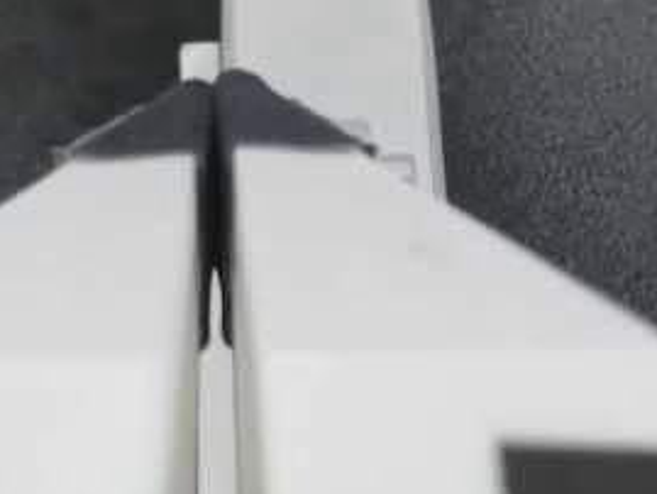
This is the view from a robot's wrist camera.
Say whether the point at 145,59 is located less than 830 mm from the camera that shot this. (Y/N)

Y

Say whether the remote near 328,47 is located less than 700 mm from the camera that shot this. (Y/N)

Y

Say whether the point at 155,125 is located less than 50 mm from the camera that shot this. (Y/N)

N

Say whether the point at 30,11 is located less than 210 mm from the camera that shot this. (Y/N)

N

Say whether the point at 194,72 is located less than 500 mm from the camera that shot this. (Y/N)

Y

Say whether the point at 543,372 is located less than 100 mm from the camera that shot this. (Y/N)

Y

